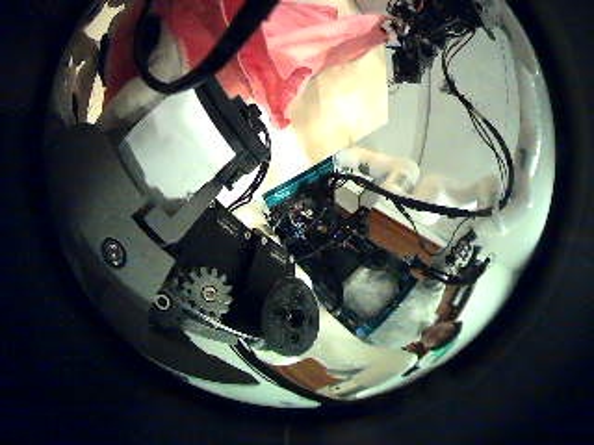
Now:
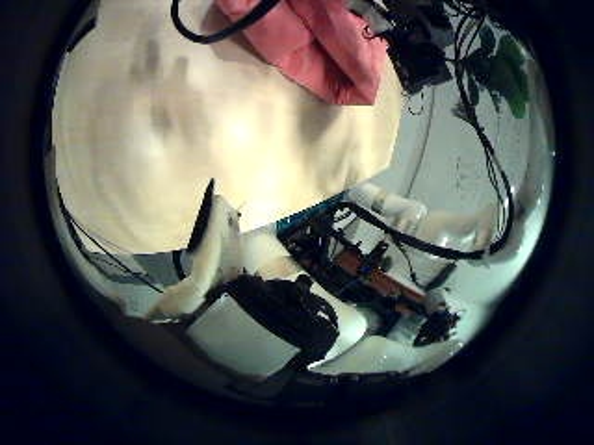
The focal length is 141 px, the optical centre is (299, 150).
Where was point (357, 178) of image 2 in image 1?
[338, 145]
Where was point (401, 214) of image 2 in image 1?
[389, 174]
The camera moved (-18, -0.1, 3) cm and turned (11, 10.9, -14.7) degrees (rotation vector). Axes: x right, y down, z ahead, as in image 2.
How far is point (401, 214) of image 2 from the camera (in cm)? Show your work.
Same point in image 1: (389, 174)
Lens distortion: too large to triangulate
Depth by eye ≈ 38.7 cm
